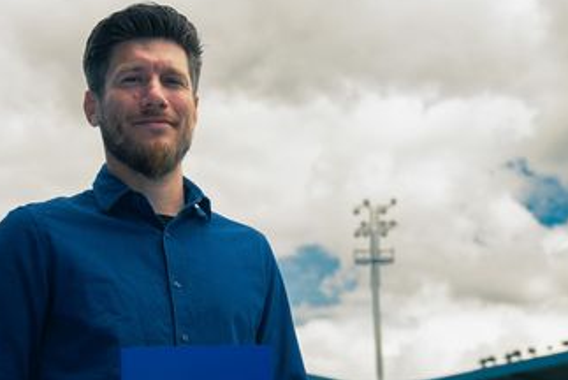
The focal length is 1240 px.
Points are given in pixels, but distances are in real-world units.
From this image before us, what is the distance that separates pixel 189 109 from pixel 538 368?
3684 centimetres

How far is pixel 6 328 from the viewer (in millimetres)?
3098

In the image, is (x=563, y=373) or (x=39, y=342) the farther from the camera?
(x=563, y=373)

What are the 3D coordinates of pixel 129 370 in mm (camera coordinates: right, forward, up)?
(-360, 2882, -419)

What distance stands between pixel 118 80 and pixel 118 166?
0.75 ft

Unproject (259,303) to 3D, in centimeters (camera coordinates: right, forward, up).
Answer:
(-7, 340, -31)

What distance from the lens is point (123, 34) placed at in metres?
3.29

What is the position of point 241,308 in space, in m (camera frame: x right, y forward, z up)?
(-0.11, 3.30, -0.32)

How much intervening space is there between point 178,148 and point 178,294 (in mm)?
400

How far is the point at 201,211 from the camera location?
340 cm

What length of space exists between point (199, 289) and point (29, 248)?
0.44 meters

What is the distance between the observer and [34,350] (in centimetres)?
315

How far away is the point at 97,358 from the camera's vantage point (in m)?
3.07

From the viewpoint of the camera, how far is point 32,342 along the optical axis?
3129 millimetres

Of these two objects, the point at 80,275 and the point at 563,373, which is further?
the point at 563,373

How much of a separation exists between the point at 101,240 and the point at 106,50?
510 mm

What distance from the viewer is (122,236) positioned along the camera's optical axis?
324 centimetres

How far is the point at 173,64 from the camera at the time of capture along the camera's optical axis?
3288mm

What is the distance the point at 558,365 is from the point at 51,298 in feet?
120

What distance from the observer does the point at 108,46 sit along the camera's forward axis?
10.9 ft
